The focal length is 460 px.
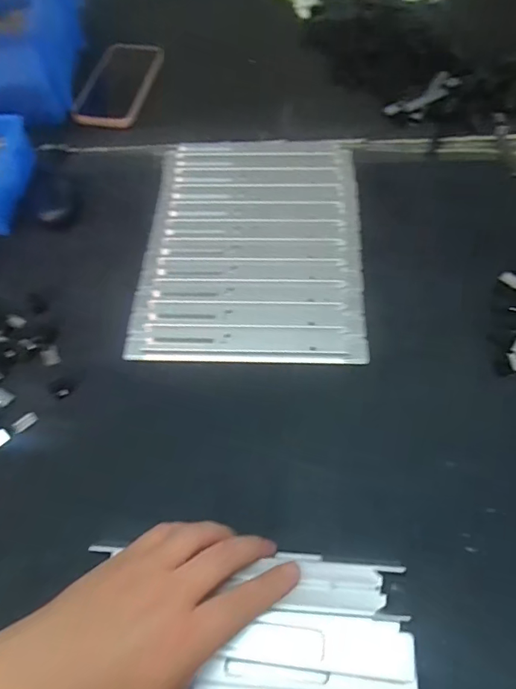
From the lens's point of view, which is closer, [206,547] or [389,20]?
[206,547]

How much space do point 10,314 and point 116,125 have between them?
300 millimetres

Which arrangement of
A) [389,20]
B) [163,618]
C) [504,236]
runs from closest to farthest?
[163,618] → [504,236] → [389,20]

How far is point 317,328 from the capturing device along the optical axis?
416 millimetres

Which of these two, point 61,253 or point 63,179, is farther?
point 63,179

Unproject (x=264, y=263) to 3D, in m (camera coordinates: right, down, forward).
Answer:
(0.007, -0.081, 0.461)

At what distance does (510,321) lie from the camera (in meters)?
0.42

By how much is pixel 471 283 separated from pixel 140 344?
319 millimetres

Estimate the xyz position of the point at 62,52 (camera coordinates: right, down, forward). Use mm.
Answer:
(-252, -377, 598)

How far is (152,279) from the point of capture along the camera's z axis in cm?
46.3

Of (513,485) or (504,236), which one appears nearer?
(513,485)

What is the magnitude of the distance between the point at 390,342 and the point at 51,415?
0.30 m

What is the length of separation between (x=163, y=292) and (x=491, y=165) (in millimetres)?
402

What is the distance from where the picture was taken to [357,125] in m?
0.57

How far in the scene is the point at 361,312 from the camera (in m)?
0.43

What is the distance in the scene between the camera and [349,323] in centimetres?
42.4

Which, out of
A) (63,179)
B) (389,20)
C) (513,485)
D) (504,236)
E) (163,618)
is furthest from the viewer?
(389,20)

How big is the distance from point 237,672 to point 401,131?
57.1 cm

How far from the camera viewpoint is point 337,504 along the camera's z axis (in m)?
0.35

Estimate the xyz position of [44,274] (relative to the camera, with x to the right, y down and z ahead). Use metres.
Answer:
(-0.220, -0.073, 0.479)

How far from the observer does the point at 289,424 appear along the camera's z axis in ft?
1.25

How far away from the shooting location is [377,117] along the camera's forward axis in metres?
0.57

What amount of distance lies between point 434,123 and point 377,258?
0.22 m
